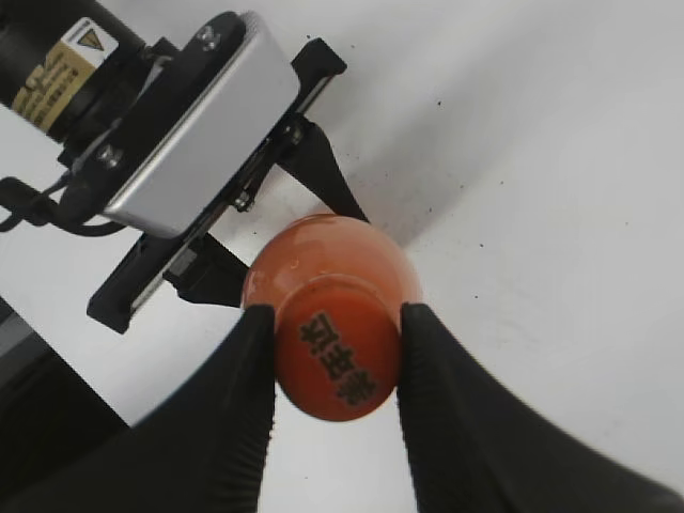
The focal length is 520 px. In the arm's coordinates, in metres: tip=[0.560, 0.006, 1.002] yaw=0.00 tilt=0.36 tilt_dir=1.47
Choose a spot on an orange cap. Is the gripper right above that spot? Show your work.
Orange cap: pixel (340, 362)
Spot straight below the gripper: (339, 346)
Offset right in the picture ≈ 0.000 m
Offset up in the picture ≈ -0.001 m
Picture right, in the arm's axes = (cos(yaw), sin(yaw)) = (cos(0.00), sin(0.00)) = (1.000, 0.000)
Picture up, in the arm's axes = (-sin(yaw), cos(yaw)) = (0.000, 1.000)
Move = offset right · picture right + offset up · picture up = 0.000 · (1.000, 0.000) + (-0.001) · (0.000, 1.000) = (0.000, -0.001) m
New position = tip + move = (0.560, 0.006) + (0.000, -0.001) = (0.560, 0.005) m
Length of the move = √(0.000² + (-0.001)²) = 0.001 m
Lined up (within 0.02 m)? 0.001 < 0.02, so yes
